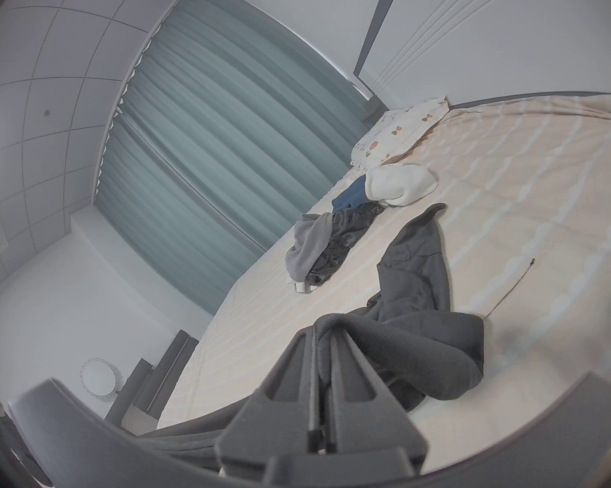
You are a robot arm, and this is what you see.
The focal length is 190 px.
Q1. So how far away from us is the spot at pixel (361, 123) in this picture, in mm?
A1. 1381 mm

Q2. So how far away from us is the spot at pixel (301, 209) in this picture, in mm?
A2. 1809 mm

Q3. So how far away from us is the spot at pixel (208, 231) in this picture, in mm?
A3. 2056 mm

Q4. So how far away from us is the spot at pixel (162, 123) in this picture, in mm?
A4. 1494 mm

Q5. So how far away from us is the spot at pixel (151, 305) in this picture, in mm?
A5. 2225 mm

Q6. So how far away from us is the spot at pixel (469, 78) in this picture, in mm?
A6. 307 mm

